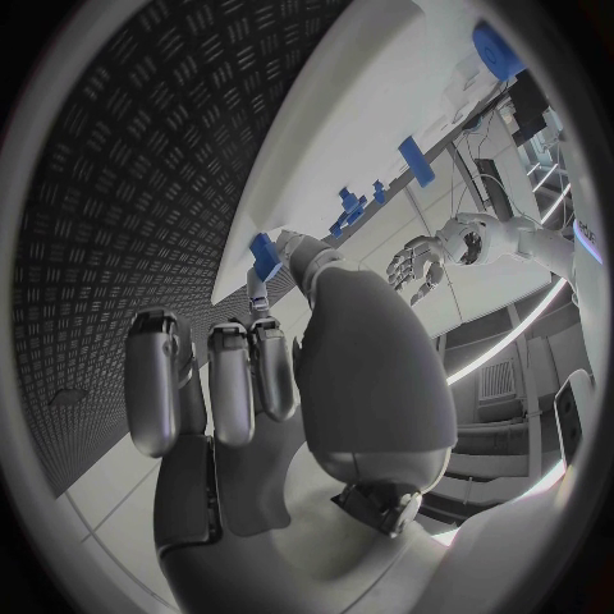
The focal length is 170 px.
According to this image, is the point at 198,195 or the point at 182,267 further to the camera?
the point at 182,267

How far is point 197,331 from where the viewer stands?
0.748 feet

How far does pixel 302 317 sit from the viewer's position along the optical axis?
1.642 meters

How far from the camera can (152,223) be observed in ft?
0.175

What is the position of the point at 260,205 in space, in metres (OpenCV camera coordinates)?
(-0.023, -0.046, 0.091)

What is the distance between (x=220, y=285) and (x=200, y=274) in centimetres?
3.9

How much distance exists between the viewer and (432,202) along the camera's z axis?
103.6cm

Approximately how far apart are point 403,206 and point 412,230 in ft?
0.607

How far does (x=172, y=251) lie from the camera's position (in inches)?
3.00

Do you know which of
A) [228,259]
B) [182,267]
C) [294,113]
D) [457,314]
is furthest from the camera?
[457,314]

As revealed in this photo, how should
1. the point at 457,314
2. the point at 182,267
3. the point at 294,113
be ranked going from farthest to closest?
the point at 457,314
the point at 182,267
the point at 294,113

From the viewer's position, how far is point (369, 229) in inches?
57.43

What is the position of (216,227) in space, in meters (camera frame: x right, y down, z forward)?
(-0.051, -0.039, 0.094)

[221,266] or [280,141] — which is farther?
[221,266]

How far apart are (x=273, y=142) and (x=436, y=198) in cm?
154.3

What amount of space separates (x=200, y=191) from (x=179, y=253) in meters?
0.036

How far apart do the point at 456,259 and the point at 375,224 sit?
4.149 ft

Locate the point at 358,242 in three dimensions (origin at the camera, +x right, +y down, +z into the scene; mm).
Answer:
(536, -481, 1533)

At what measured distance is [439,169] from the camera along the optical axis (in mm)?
880

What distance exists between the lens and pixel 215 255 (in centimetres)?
11.6

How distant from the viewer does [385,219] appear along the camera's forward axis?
136.6 cm

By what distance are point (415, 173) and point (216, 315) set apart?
278 mm

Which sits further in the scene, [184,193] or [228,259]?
[228,259]
